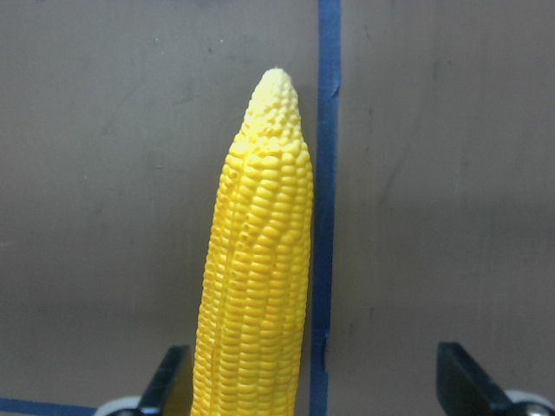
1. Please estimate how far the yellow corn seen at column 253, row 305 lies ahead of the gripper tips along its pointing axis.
I'd say 9 mm.
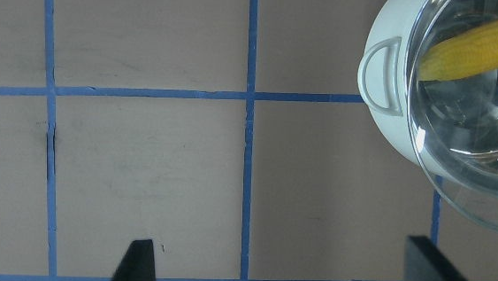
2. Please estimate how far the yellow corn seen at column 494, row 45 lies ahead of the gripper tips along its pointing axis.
I'd say 253 mm.
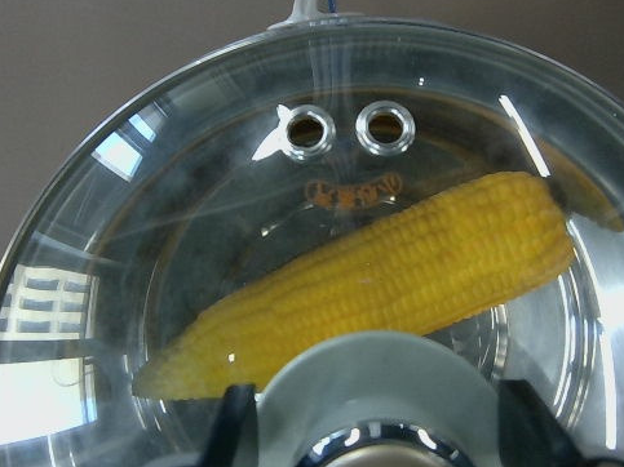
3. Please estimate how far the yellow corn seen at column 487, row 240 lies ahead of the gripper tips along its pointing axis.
I'd say 60 mm.
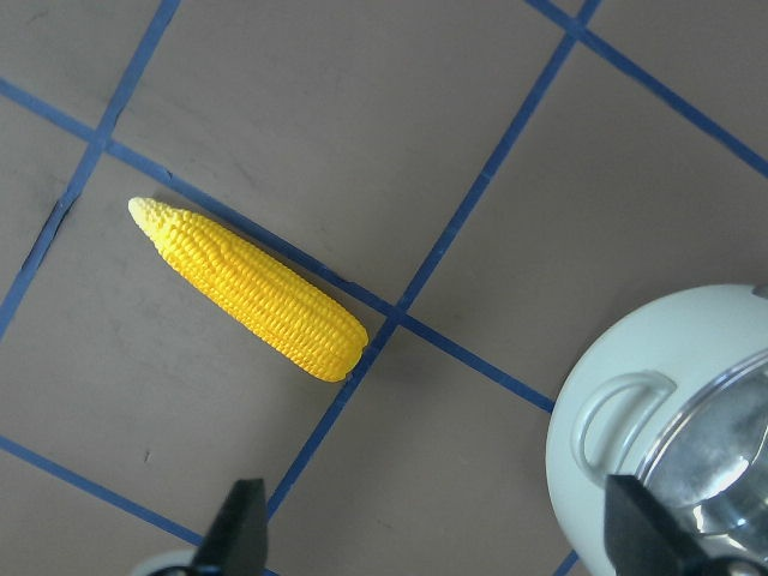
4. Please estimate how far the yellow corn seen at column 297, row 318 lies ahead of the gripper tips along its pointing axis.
I'd say 209 mm.
